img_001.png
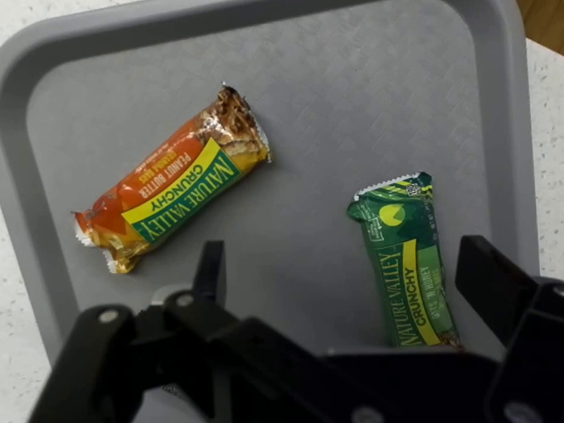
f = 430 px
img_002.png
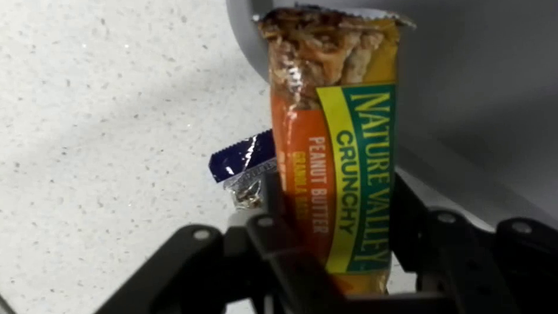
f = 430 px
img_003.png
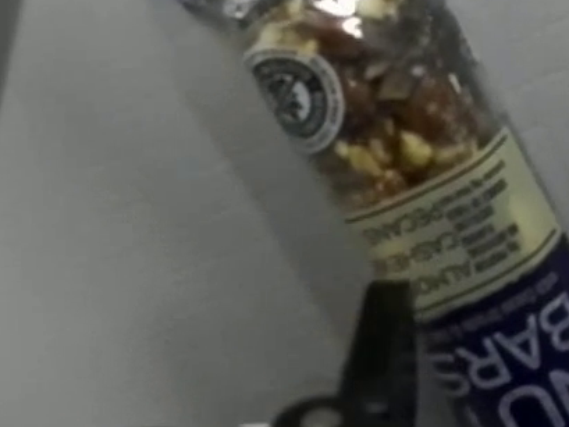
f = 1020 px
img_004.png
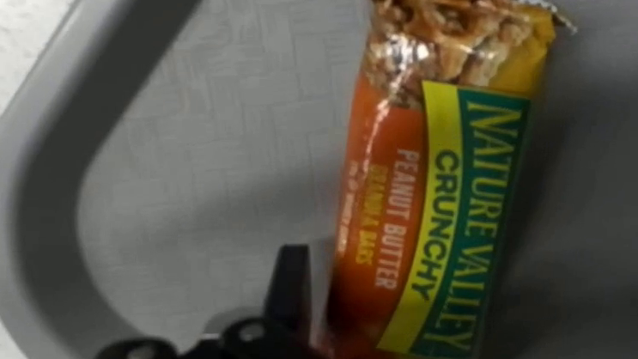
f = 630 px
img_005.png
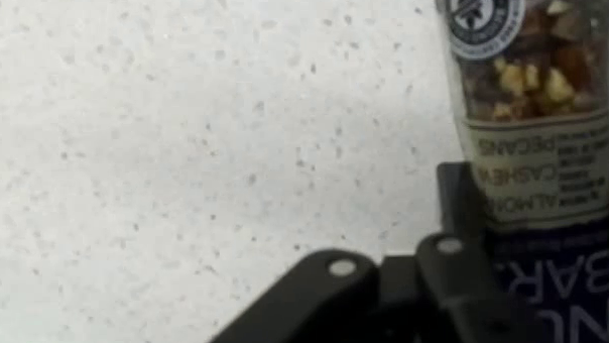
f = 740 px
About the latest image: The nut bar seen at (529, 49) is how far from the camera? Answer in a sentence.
The estimated depth of the nut bar seen at (529, 49) from the camera is 131 mm.

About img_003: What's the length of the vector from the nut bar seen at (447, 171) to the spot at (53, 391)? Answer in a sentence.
distance from the nut bar seen at (447, 171) to the spot at (53, 391) is roughly 102 mm

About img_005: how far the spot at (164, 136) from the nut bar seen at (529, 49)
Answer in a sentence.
The 3D distance between the spot at (164, 136) and the nut bar seen at (529, 49) comes to 143 mm.

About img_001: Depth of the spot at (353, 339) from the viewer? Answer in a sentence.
The distance between the camera and the spot at (353, 339) comes out to 288 mm.

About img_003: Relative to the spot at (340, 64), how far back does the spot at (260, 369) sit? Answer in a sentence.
The difference in camera distance, the spot at (260, 369) minus the spot at (340, 64), is 44 mm.

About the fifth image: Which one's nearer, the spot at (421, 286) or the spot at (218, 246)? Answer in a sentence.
Between the spot at (421, 286) and the spot at (218, 246), the one closer to the camera is the spot at (421, 286).

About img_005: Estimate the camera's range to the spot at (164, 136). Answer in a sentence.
The spot at (164, 136) has a depth from the camera of 245 mm.

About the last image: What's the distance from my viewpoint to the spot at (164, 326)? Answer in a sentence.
Relative to the camera, the spot at (164, 326) sits at a depth of 270 mm.

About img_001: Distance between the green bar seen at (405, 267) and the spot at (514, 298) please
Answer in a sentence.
The estimated distance from the spot at (514, 298) to the green bar seen at (405, 267) is 126 mm.

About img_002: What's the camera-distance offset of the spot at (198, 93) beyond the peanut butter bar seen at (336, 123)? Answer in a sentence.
Relative to the peanut butter bar seen at (336, 123), the spot at (198, 93) is further back by 92 mm.

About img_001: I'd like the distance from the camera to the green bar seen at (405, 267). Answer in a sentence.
In camera coordinates, the green bar seen at (405, 267) has a depth of 251 mm.

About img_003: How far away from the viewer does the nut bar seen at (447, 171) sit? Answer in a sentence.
The camera sees the nut bar seen at (447, 171) at a depth of 174 mm.

